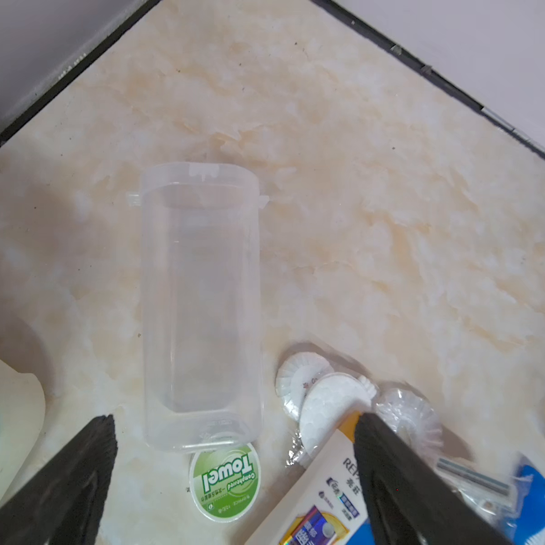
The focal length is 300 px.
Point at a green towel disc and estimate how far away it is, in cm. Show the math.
Position in the image: (224, 478)
Edges: (191, 491), (259, 479)
Size in pixels = sqrt((259 - 191)^2 + (491 - 479)^2) = 69 px
True size ≈ 4.4 cm
Depth = focal length * true size / size in pixels = 300 * 4.4 / 69 = 19.1 cm
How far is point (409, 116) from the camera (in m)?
0.31
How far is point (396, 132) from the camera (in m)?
0.30
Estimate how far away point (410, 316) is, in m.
0.25
